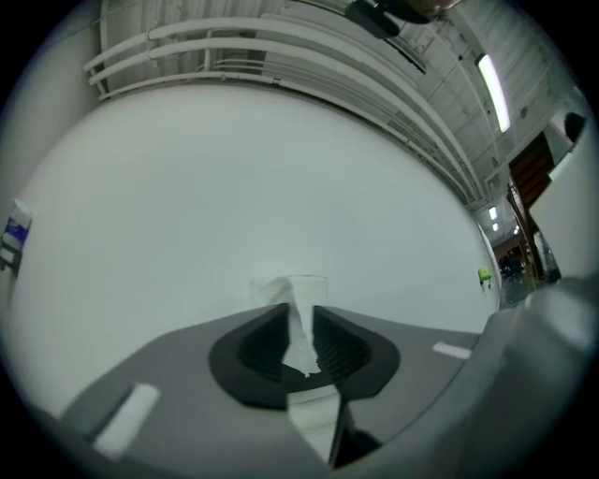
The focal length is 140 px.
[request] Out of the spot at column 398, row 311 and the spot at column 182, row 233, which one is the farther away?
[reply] spot at column 398, row 311
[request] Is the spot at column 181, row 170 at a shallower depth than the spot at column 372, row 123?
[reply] yes
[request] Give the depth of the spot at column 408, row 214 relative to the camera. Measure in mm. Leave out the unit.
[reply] 503
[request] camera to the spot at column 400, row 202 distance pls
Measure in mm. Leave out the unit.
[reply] 517
